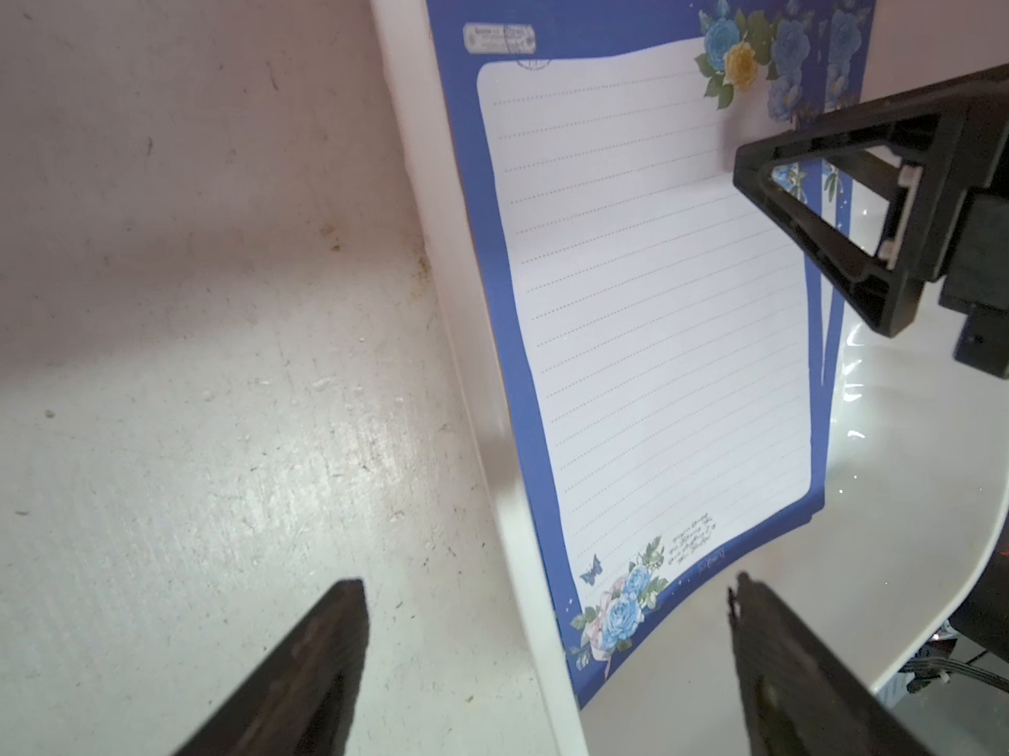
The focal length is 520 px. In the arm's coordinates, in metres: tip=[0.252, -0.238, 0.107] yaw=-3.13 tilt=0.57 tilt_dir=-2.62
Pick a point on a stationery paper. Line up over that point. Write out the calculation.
Stationery paper: pixel (611, 78)
Going straight down, the gripper lands at: (409, 428)
Offset right in the picture: about 0.075 m
Offset up in the picture: about 0.108 m
Picture right, in the arm's axes = (cos(yaw), sin(yaw)) = (cos(-3.13), sin(-3.13)) = (-1.000, -0.012)
Picture up, in the arm's axes = (-sin(yaw), cos(yaw)) = (0.012, -1.000)
Move = offset right * picture right + offset up * picture up = 0.075 * (-1.000, -0.012) + 0.108 * (0.012, -1.000) = (-0.074, -0.109) m
New position = tip + move = (0.252, -0.238) + (-0.074, -0.109) = (0.178, -0.347) m
Length of the move = sqrt((-0.074)^2 + (-0.109)^2) = 0.132 m
Already lined up (within 0.02 m)? 0.132 >= 0.02, so no
